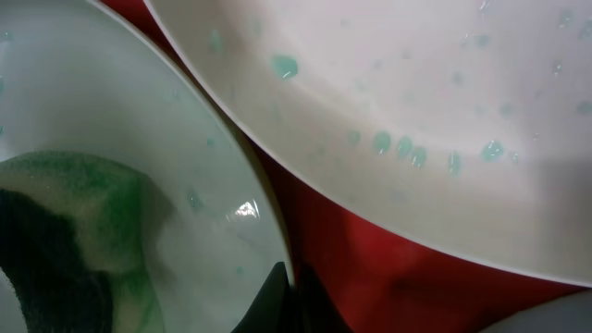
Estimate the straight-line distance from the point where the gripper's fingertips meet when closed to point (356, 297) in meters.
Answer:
0.023

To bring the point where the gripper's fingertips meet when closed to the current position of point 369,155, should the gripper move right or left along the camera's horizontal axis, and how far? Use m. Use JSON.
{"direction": "right", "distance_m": 0.018}

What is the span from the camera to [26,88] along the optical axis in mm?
104

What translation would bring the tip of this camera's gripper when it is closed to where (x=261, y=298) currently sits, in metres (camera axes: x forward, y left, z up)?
(-0.026, 0.007, 0.004)

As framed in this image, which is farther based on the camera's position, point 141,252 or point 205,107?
point 141,252

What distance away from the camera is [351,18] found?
0.224 feet

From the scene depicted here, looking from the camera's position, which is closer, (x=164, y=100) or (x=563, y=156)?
(x=563, y=156)

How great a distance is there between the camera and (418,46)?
0.218 feet

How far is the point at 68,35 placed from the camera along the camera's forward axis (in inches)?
3.51

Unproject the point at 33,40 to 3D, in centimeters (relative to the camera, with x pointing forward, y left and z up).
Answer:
(9.4, 8.2, 3.9)

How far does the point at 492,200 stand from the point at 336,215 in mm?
40

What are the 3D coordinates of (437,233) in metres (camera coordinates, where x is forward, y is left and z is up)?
(0.062, -0.030, -0.014)

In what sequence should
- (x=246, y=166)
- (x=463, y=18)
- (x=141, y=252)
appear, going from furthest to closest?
(x=141, y=252)
(x=246, y=166)
(x=463, y=18)

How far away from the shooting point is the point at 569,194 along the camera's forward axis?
6.7cm

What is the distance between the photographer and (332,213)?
9.1 cm

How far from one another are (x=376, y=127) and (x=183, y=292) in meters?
0.098

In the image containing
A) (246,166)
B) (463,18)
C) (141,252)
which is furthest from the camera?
(141,252)

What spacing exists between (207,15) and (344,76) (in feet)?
0.114

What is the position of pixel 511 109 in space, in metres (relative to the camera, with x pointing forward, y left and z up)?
(0.067, -0.049, 0.012)

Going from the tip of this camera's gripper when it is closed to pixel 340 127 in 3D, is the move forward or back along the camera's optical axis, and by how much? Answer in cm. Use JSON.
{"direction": "back", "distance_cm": 2.3}

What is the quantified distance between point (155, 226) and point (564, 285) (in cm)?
12.4

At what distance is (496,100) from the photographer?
6.7cm

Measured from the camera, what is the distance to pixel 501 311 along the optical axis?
86 mm

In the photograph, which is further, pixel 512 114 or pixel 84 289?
pixel 84 289

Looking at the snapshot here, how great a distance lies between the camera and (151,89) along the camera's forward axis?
3.47 inches

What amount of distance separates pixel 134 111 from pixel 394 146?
7.8cm
